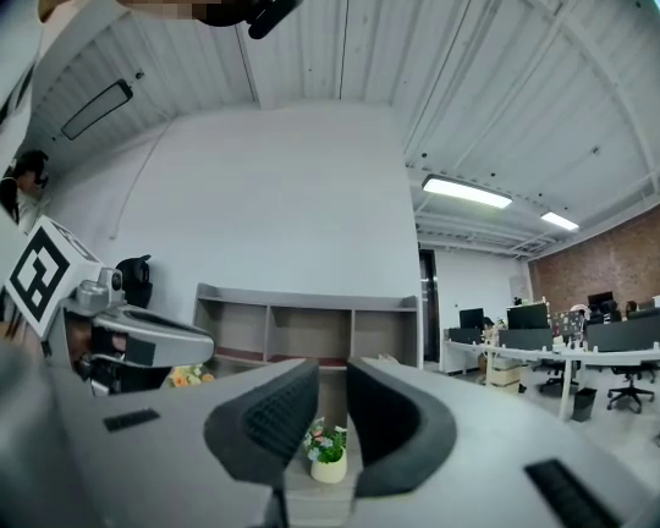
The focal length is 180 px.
Along the camera's viewing axis, the spot at pixel (383, 169) is 40 inches out.
Depth-wise, the spot at pixel (484, 303) exceeds the spot at pixel (177, 269) by 105 inches.
As far as I can tell, the spot at pixel (392, 330) is 30 inches from the camera.
The camera depth at the spot at pixel (171, 220) is 34 inches.
The spot at pixel (319, 342) is at a depth of 29 inches.
The straight-line distance between the spot at pixel (319, 342) and the spot at pixel (484, 303) is 178 inches.
Along the camera's viewing axis, the spot at pixel (253, 146) is 41 inches out.
